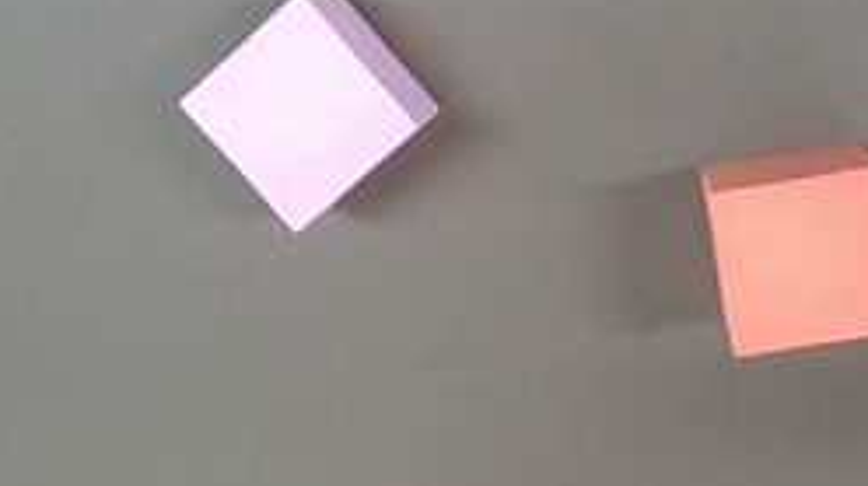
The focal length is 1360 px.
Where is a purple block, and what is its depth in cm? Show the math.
Position in the image: (313, 99)
Edges: (250, 38), (369, 170)
Size in the image = sqrt((369 - 250)^2 + (170 - 38)^2) = 178 px
Physical size ≈ 6.1 cm
Depth = focal length * physical size / size in the image = 1360 * 6.1 / 178 = 46.6 cm
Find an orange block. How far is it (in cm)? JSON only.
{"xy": [803, 222], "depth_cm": 46.9}
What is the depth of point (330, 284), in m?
0.55
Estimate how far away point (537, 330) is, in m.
0.55
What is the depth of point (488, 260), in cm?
54.2
